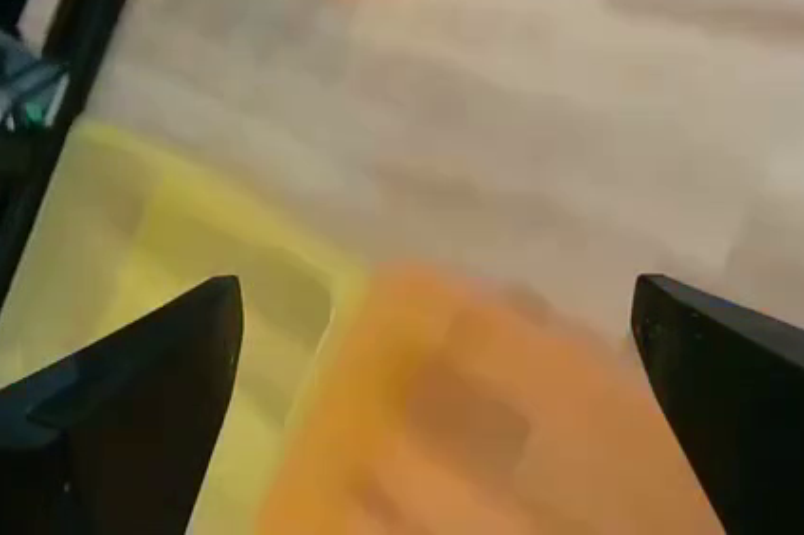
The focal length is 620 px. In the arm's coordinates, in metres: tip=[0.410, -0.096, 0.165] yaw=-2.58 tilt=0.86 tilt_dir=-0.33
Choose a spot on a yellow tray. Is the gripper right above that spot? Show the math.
Yellow tray: at (150, 224)
Where the gripper would land: (673, 336)
Gap right in the picture ≈ -0.338 m
Gap up in the picture ≈ 0.086 m
Picture right, in the arm's axes = (cos(yaw), sin(yaw)) = (cos(-2.58), sin(-2.58)) = (-0.846, -0.533)
Picture up, in the arm's axes = (-sin(yaw), cos(yaw)) = (0.533, -0.846)
Move = gap right × picture right + gap up × picture up = -0.338 × (-0.846, -0.533) + 0.086 × (0.533, -0.846) = (0.332, 0.107) m
Goal = tip + move = (0.410, -0.096) + (0.332, 0.107) = (0.742, 0.011) m
Distance to move = √(0.332² + 0.107²) = 0.349 m
Lined up (within 0.02 m)? 0.349 ≥ 0.02, so no
